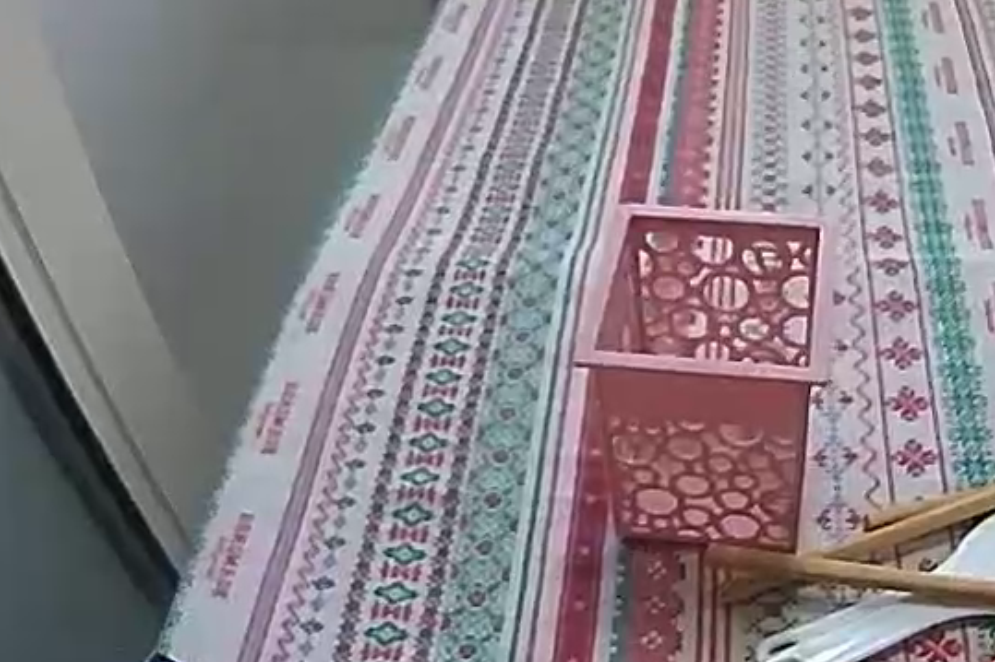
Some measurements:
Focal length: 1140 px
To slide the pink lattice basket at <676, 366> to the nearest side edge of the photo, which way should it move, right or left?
right
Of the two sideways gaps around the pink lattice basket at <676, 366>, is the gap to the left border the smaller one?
no
